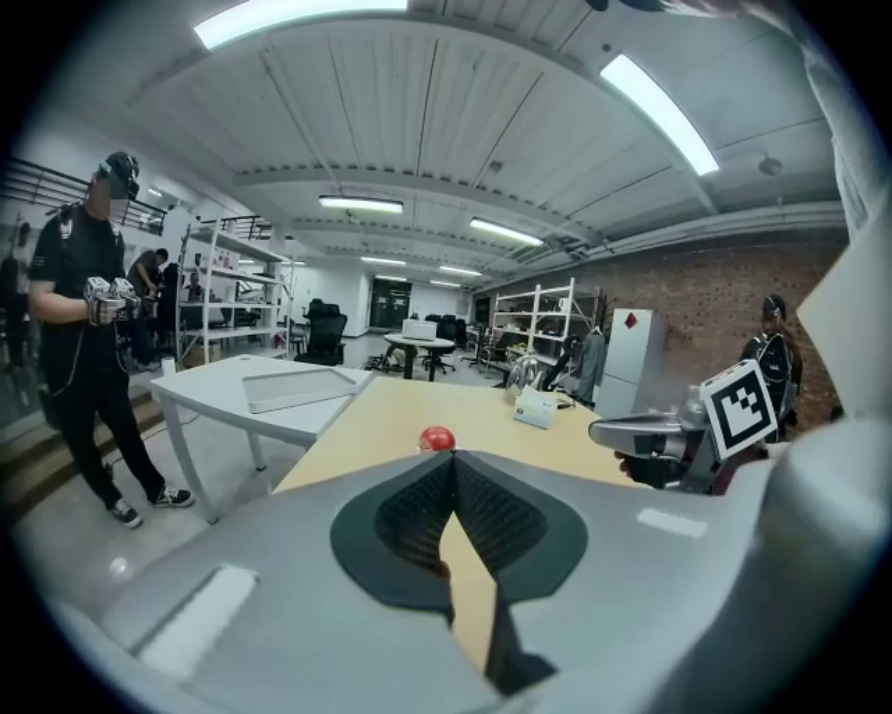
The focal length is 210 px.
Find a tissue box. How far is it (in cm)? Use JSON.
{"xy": [534, 407], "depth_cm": 66.8}
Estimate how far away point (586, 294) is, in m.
3.222
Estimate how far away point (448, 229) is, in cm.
386.1
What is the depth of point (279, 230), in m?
3.176
